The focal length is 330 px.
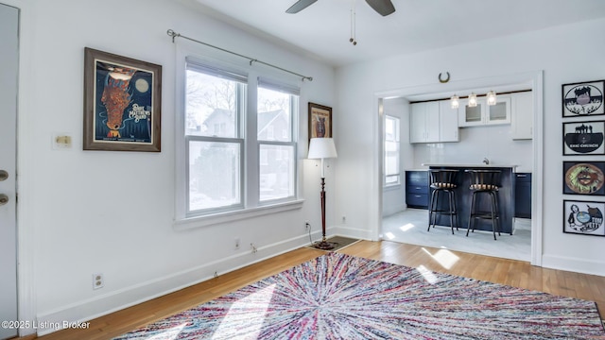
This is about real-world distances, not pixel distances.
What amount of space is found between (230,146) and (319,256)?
1.65 m

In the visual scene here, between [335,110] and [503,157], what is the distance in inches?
164

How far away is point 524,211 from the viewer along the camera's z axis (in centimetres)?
614

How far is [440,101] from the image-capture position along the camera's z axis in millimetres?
7332

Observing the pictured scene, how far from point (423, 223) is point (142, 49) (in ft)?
16.8

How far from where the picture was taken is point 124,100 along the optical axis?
8.32ft

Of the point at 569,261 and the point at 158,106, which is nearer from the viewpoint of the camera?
the point at 158,106

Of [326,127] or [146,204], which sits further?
[326,127]

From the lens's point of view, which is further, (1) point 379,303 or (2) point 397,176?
(2) point 397,176

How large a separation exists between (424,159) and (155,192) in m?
6.57

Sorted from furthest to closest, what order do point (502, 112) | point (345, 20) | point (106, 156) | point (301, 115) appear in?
point (502, 112)
point (301, 115)
point (345, 20)
point (106, 156)

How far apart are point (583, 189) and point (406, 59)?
96.9 inches

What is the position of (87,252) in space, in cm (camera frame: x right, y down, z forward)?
(-154, 59, 237)

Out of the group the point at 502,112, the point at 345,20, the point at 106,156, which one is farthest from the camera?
the point at 502,112

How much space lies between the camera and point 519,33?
3.65 meters

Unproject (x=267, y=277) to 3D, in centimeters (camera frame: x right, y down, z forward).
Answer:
(-34, 104, 320)

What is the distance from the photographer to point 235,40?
3457mm

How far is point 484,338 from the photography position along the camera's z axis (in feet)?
6.79

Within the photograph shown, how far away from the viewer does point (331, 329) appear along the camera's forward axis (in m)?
2.21

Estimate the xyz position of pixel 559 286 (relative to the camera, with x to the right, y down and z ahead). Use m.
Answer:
(2.30, 1.05, 2.97)

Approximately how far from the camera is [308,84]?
449 cm

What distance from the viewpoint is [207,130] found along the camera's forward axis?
3203 mm

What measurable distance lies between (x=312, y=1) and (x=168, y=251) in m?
2.34
